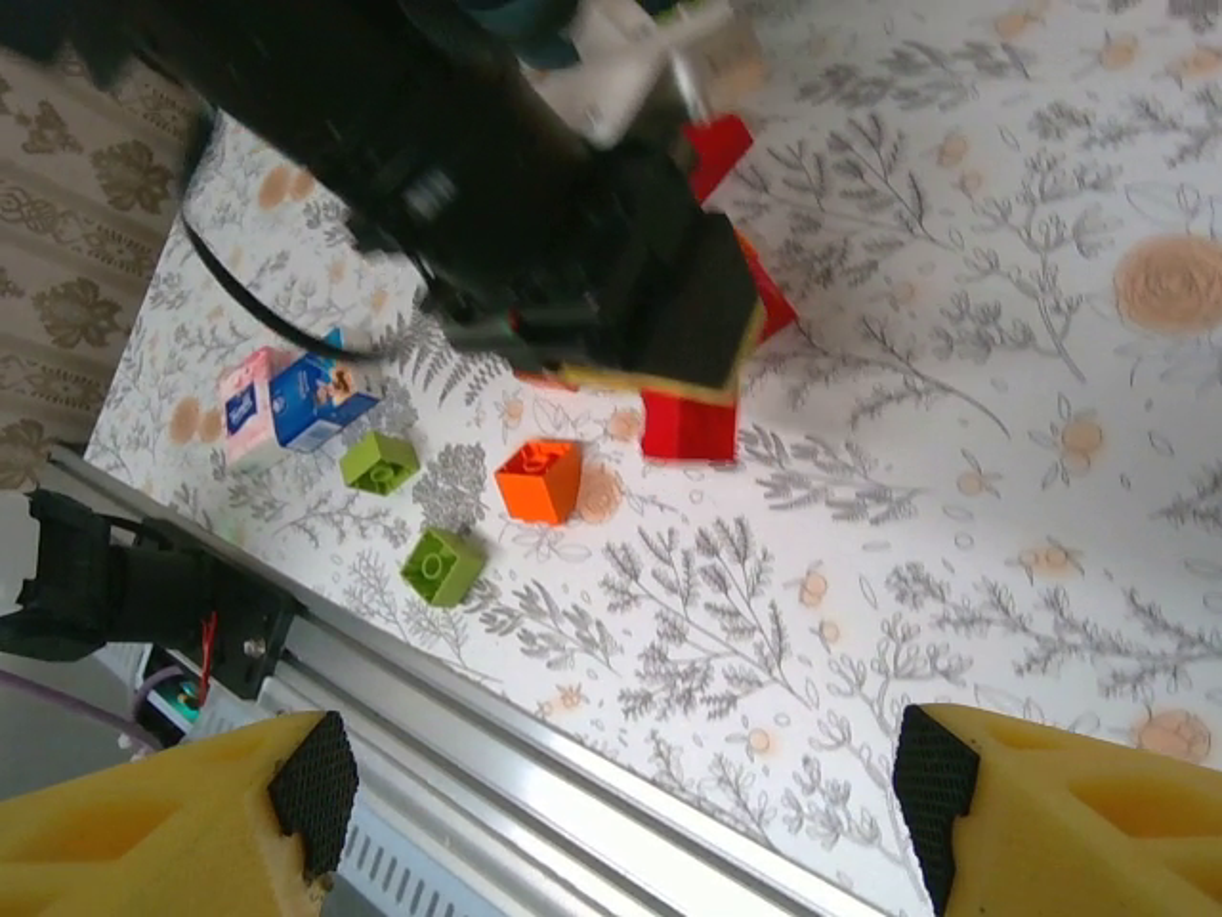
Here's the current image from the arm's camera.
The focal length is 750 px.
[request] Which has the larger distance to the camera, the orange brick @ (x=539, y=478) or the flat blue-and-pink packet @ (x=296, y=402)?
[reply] Looks like the flat blue-and-pink packet.
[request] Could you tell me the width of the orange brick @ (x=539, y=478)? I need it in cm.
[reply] 4.2 centimeters
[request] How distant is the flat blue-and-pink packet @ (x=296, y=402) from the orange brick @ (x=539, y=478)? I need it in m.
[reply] Roughly 0.211 meters in a straight line.
